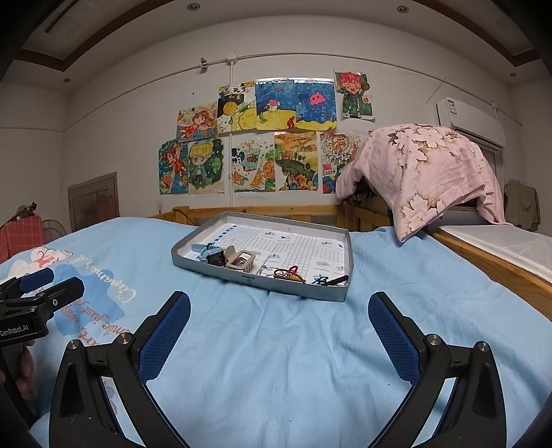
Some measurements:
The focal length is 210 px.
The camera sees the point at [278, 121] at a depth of 46 in.
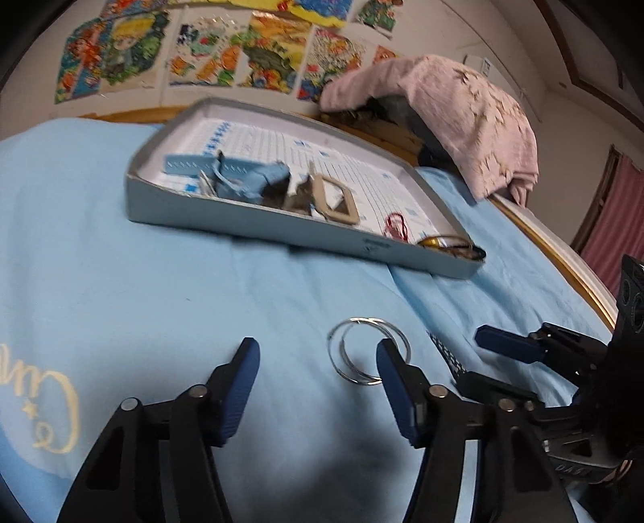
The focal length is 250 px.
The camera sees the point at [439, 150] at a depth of 19 in.
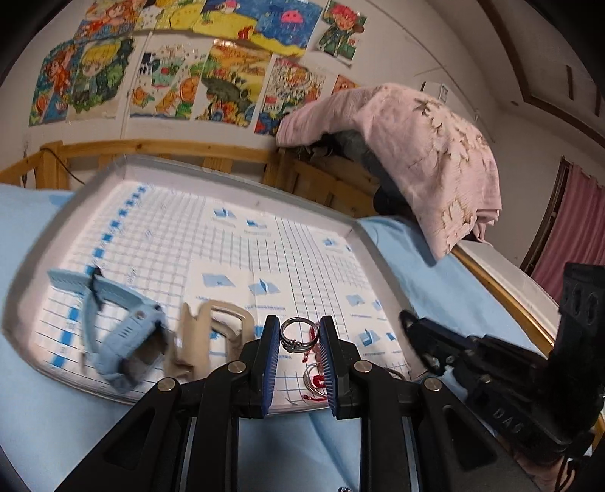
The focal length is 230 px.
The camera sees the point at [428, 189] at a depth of 14 in.
